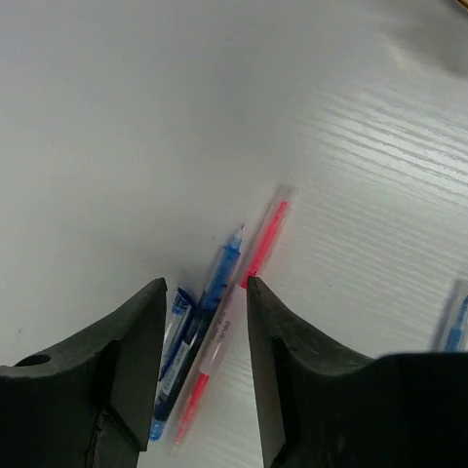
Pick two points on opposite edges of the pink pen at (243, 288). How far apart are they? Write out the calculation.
True span: about 14.8 cm
Edge pixels: (174, 444), (289, 185)
Apparent span = sqrt((289 - 174)^2 + (444 - 185)^2) = 283 px
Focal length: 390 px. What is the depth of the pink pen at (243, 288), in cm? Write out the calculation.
Depth = focal length * true span / apparent span = 390 * 14.8 / 283 = 20.4 cm
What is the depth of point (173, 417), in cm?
20.3
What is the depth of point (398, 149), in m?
0.176
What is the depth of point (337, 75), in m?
0.178
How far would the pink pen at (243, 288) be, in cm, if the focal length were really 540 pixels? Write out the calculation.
Depth = focal length * true span / apparent span = 540 * 14.8 / 283 = 28.2 cm
